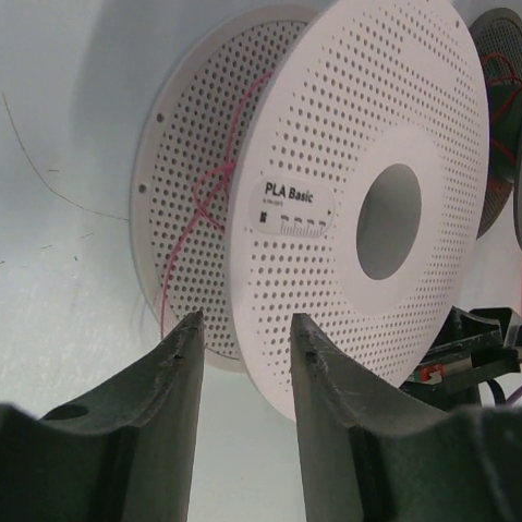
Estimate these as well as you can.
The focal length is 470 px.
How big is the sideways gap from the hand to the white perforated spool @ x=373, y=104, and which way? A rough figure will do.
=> Right 5 centimetres
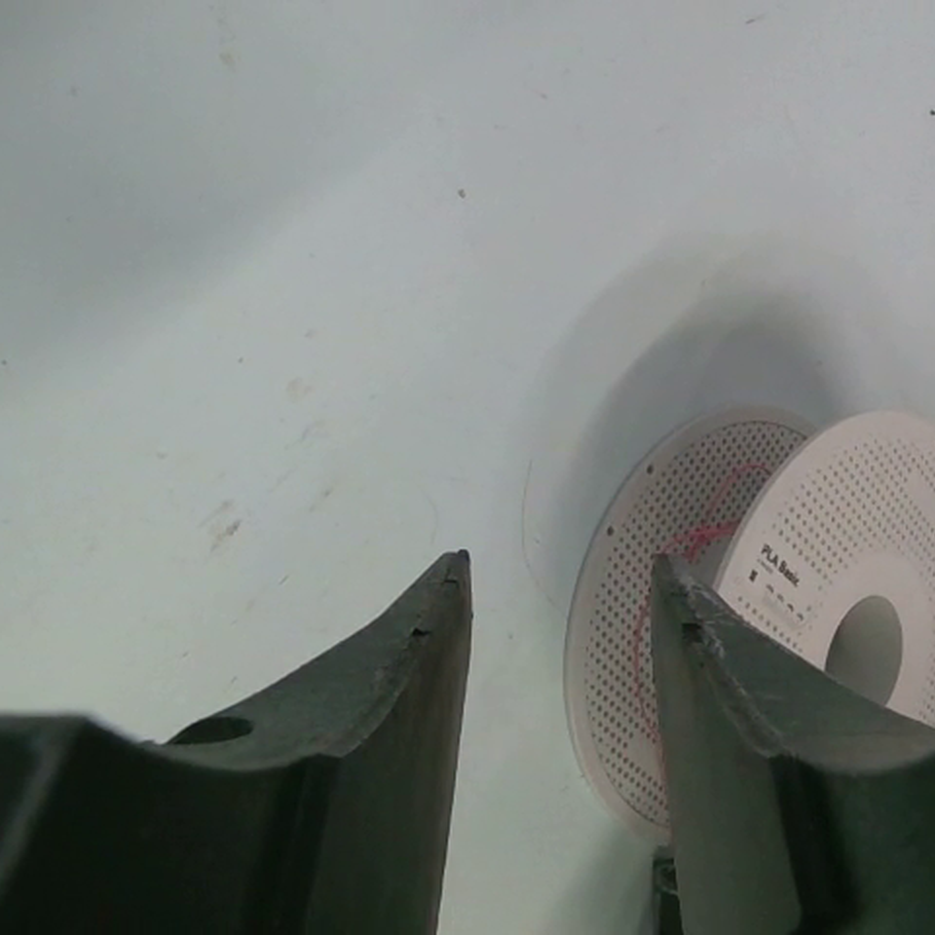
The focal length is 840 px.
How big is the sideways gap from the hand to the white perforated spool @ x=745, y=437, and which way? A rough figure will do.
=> Right 8 centimetres
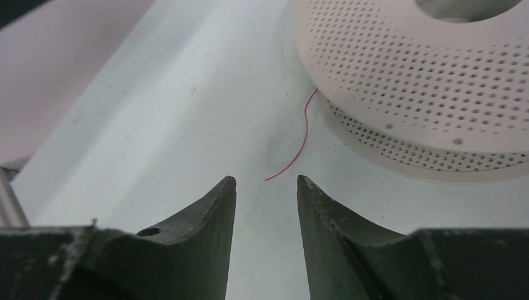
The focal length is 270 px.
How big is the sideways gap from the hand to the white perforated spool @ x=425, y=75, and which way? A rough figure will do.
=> Right 8 centimetres
